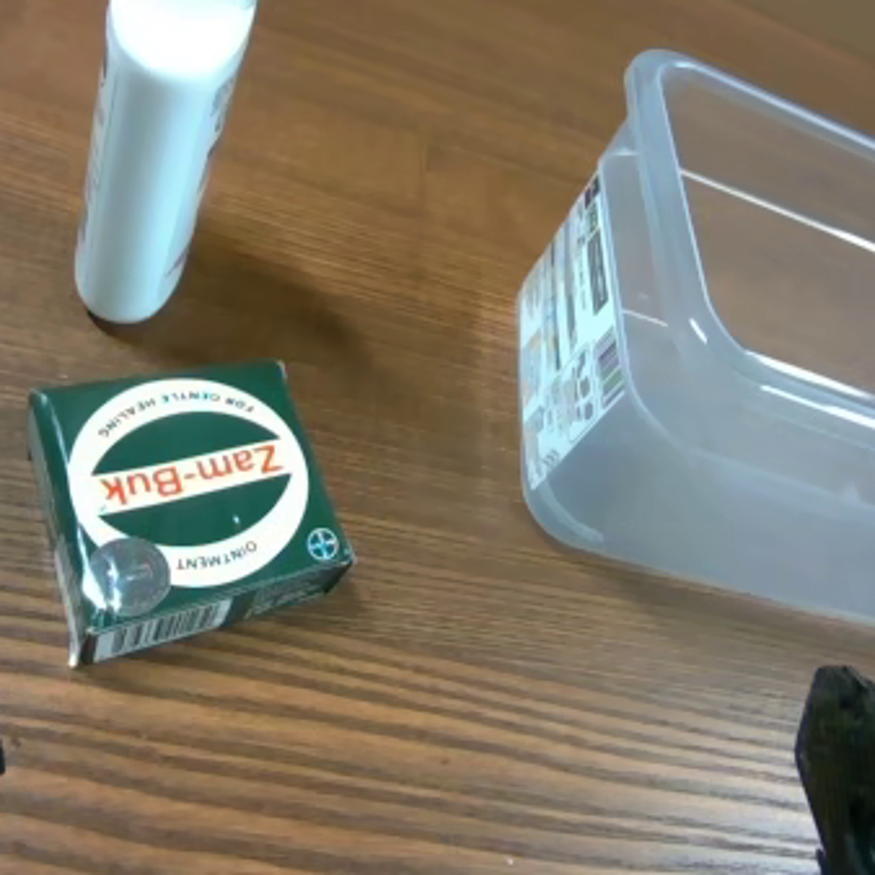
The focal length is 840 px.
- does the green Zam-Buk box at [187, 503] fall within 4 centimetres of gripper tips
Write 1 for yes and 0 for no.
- 0
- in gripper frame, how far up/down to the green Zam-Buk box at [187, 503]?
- 3.0 centimetres down
